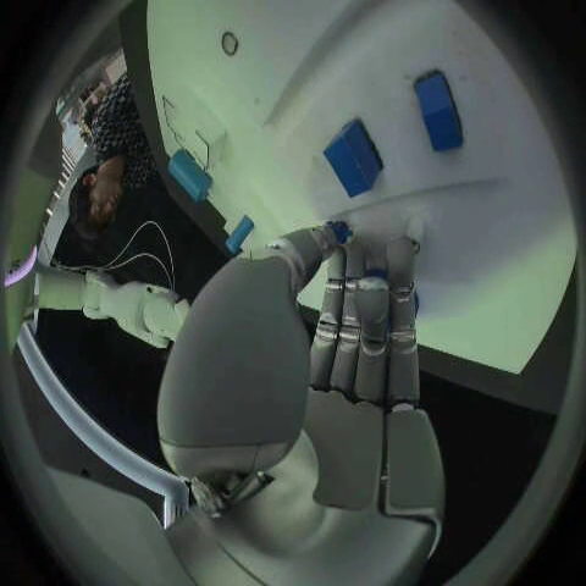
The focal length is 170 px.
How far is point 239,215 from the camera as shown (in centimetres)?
22.1

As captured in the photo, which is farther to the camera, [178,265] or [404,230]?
[178,265]

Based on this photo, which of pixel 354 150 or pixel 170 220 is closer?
pixel 354 150

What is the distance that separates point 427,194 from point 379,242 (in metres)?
0.05

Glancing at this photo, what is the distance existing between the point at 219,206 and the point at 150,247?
1.871 feet

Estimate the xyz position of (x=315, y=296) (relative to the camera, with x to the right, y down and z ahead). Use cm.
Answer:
(3.3, 0.3, 27.2)

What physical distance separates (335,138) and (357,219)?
0.05 meters

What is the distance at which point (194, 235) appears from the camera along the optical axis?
0.60 meters

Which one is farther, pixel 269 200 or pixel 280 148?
pixel 269 200

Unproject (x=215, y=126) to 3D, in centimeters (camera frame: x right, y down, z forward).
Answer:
(-6.8, -11.4, 10.5)

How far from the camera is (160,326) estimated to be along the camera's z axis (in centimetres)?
27.7

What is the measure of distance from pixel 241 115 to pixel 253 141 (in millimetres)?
19

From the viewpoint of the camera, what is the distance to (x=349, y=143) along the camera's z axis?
5.2cm

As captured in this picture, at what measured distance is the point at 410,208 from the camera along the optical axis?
0.07 meters

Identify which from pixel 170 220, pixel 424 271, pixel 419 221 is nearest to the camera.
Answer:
pixel 419 221

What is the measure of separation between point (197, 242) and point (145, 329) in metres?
0.42

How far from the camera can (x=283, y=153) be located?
99mm

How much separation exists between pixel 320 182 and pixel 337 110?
4.3cm

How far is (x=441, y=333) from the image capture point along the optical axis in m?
0.12

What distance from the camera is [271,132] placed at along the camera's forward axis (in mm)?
91

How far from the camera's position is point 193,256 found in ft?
2.02

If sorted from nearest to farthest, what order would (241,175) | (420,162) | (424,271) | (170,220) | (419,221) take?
1. (420,162)
2. (419,221)
3. (424,271)
4. (241,175)
5. (170,220)

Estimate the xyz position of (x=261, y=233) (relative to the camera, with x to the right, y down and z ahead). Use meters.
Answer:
(-0.045, -0.064, 0.215)
